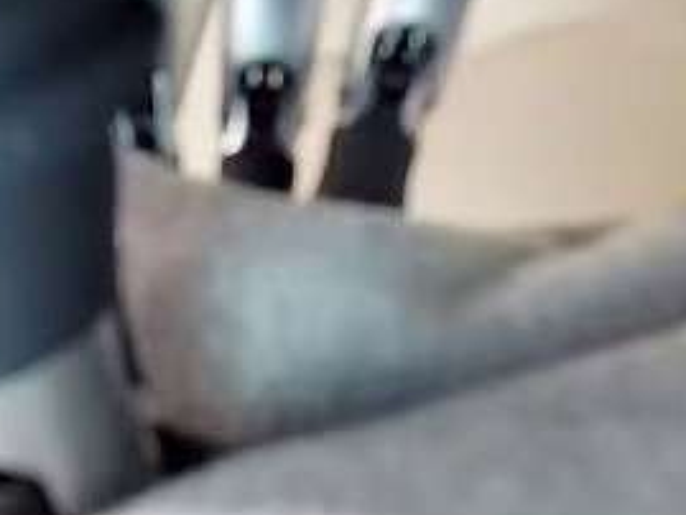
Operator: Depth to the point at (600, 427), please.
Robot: 0.073 metres
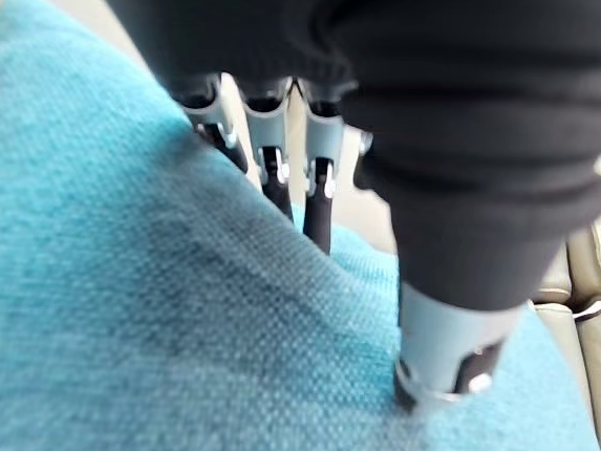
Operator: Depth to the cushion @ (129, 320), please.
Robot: 0.085 metres
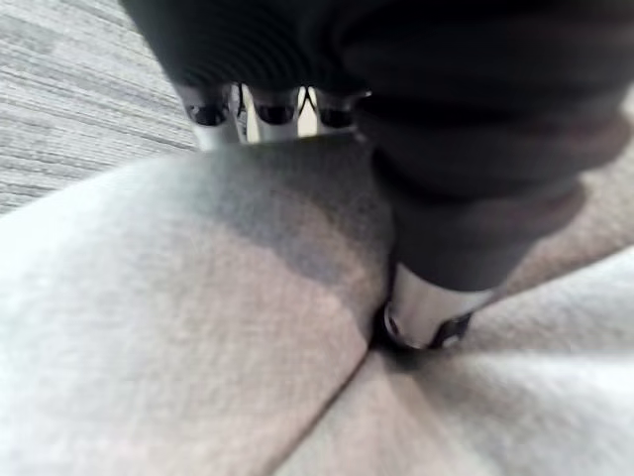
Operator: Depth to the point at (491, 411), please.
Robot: 0.066 metres
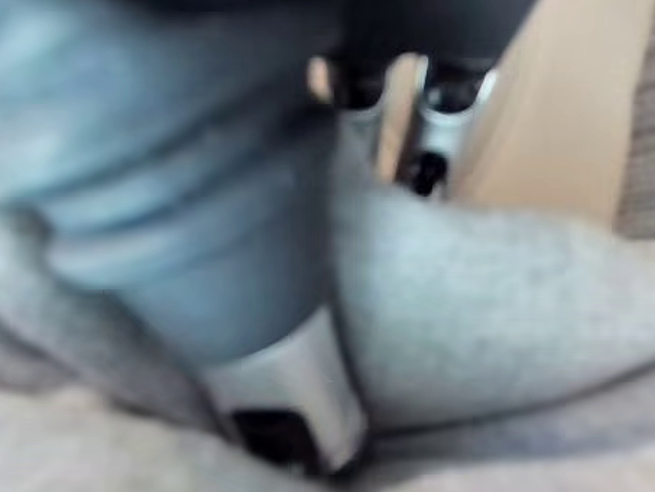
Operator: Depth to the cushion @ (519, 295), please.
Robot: 0.101 metres
